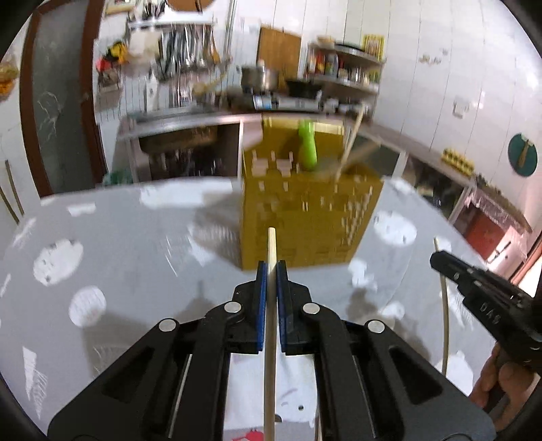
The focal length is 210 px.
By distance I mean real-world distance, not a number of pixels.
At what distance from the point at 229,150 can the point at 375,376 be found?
4.027 ft

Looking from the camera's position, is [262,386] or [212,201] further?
[212,201]

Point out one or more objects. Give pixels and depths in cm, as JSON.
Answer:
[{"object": "wooden chopstick", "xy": [271, 244], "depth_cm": 13.2}, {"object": "yellow slotted utensil holder", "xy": [305, 223], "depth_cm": 21.8}]

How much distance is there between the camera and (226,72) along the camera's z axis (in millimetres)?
1232

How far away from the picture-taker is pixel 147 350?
0.154 feet

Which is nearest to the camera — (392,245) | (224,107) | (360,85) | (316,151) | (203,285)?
(203,285)

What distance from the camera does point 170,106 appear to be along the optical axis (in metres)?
1.153

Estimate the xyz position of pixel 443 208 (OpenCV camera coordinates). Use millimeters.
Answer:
(1229, -53, 1122)

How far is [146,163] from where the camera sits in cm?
130.0

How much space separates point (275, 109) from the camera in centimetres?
113.4

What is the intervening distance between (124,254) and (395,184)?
24.68 inches

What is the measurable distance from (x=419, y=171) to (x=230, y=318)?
67.37 inches

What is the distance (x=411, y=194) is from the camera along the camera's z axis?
0.479 m

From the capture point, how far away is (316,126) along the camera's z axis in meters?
0.230

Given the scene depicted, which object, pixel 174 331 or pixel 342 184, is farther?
pixel 342 184

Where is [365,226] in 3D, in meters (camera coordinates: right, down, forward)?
(0.116, 0.013, 0.239)

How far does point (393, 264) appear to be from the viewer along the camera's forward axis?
0.278 metres

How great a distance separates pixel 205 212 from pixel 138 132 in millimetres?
673
